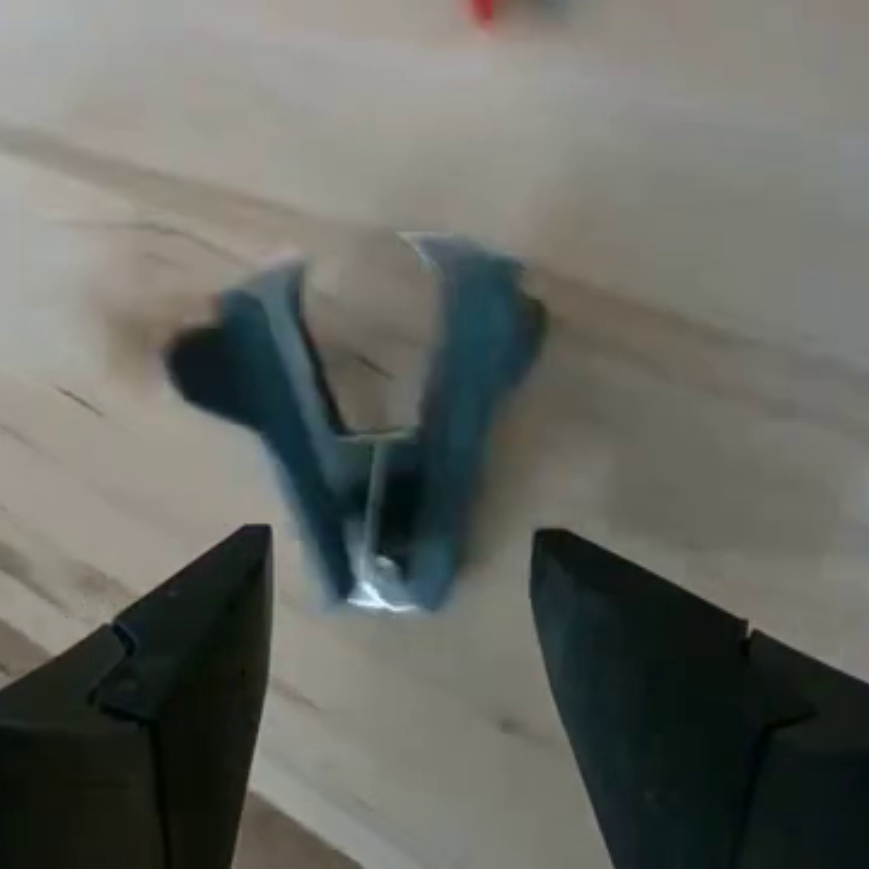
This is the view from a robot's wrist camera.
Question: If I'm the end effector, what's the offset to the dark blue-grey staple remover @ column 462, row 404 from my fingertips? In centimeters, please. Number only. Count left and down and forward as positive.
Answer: [-0.8, -1.9, 2.0]

